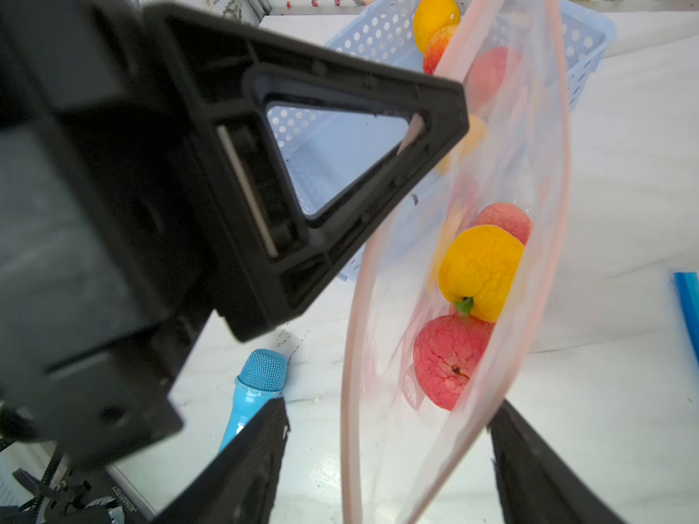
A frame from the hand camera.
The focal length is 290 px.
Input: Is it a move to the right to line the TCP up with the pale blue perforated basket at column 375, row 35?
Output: no
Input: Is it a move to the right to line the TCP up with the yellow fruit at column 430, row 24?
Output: yes
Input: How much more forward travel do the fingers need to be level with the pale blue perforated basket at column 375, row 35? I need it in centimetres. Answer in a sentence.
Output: Depth-wise, along the approach, the pale blue perforated basket at column 375, row 35 lies in front of the fingers by 39.8 centimetres.
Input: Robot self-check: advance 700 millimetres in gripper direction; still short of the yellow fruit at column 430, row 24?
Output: no
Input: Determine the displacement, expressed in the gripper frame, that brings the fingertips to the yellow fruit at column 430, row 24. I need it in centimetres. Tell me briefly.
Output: Move 5.4 centimetres right, 16.1 centimetres up and 38.4 centimetres forward.
